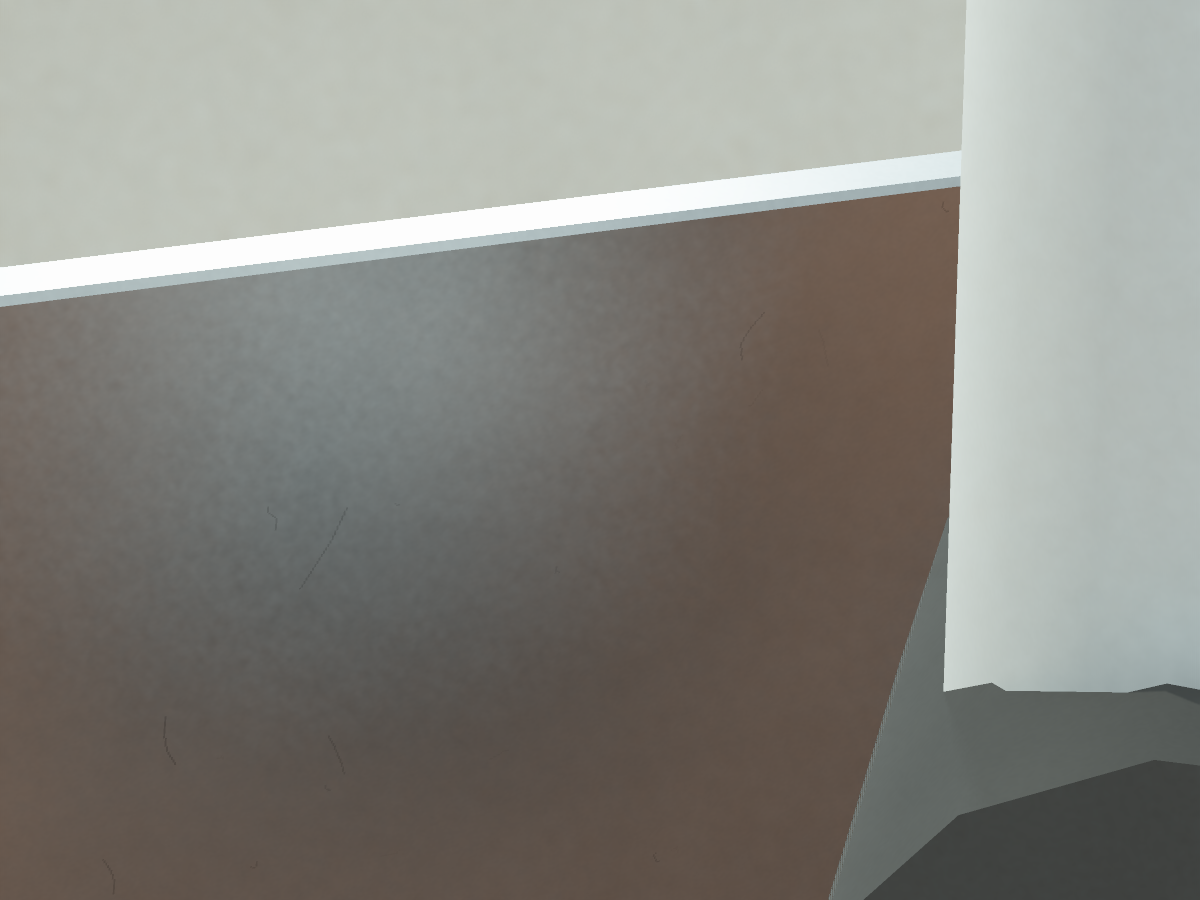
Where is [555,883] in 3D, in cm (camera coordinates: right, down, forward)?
(-0.7, 6.7, 59.2)

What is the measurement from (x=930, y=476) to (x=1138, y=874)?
0.620 feet

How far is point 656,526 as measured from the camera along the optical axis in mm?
554

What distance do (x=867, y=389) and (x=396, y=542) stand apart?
72 millimetres

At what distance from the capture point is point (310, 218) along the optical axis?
1.218 m

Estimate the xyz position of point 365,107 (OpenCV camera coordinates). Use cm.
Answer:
(-7.4, -10.7, 121.1)

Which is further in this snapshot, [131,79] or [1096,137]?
[131,79]

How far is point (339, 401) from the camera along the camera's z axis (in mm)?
517

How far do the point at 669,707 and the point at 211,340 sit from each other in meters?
0.111

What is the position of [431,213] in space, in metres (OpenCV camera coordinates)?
(-0.054, -0.076, 1.236)

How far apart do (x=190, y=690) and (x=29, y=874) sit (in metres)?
0.037

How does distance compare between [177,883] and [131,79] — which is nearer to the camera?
[177,883]

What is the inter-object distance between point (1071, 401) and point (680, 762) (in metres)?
0.208

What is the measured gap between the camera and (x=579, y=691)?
568mm

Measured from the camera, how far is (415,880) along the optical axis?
1.902 ft

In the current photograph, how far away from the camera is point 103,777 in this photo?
54.2 cm

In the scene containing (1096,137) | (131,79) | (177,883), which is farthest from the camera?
(131,79)

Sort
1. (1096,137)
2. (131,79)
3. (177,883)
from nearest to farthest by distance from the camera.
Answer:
(1096,137) < (177,883) < (131,79)

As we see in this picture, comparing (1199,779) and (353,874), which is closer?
(1199,779)

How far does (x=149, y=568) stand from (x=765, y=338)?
9.2 centimetres

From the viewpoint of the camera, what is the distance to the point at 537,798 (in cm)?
57.9

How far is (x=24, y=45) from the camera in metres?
1.154

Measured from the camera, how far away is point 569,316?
0.523 meters
